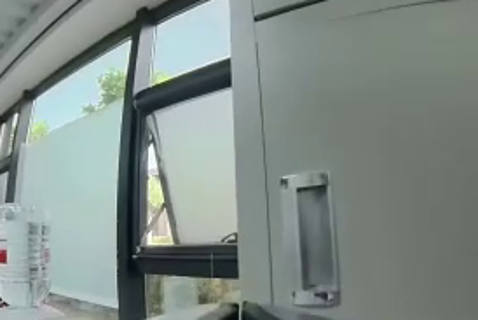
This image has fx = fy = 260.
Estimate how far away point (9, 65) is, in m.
1.87
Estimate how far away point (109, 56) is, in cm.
168.3
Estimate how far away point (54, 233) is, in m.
1.66
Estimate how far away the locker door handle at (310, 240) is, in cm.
21.2
